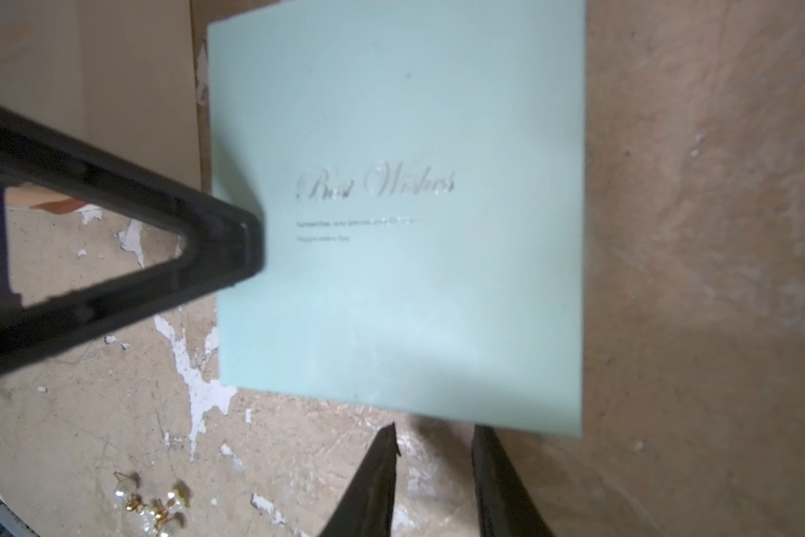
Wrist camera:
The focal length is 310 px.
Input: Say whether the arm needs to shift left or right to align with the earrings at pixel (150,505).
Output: left
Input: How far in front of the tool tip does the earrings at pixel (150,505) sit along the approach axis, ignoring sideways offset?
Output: 0.022 metres
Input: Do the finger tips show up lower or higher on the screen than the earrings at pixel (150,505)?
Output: higher
